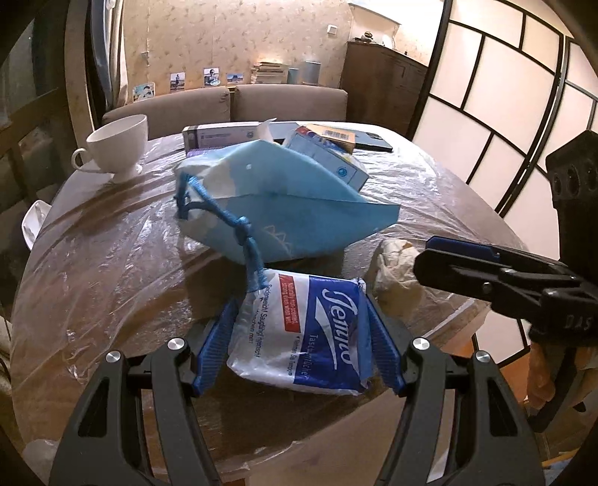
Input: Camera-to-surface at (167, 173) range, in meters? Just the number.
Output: 0.247
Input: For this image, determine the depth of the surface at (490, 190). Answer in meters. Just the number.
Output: 0.865
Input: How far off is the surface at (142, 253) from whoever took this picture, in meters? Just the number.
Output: 0.164
